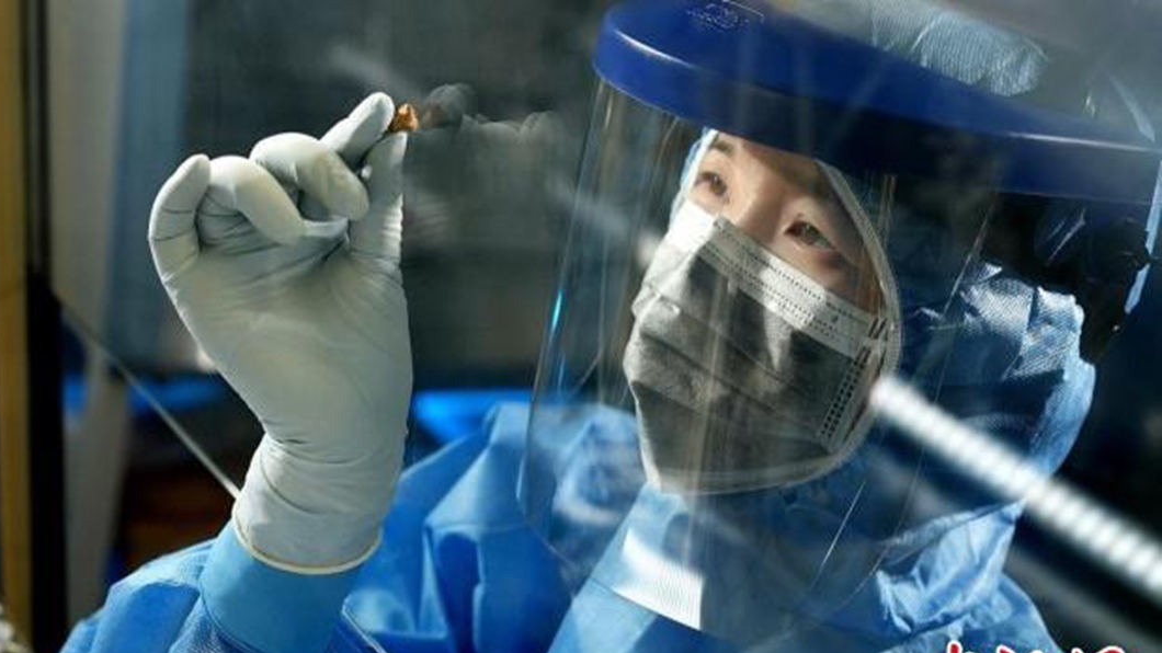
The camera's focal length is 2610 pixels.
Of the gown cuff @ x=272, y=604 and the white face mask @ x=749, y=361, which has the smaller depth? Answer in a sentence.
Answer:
The gown cuff @ x=272, y=604 and the white face mask @ x=749, y=361 differ in depth, and the closer of them is the white face mask.
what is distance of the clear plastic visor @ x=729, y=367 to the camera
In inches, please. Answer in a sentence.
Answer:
The estimated depth of the clear plastic visor @ x=729, y=367 from the camera is 42.7 in.
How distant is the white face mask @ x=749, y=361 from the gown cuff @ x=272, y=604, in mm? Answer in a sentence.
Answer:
The direct distance between the gown cuff @ x=272, y=604 and the white face mask @ x=749, y=361 works out to 317 mm.
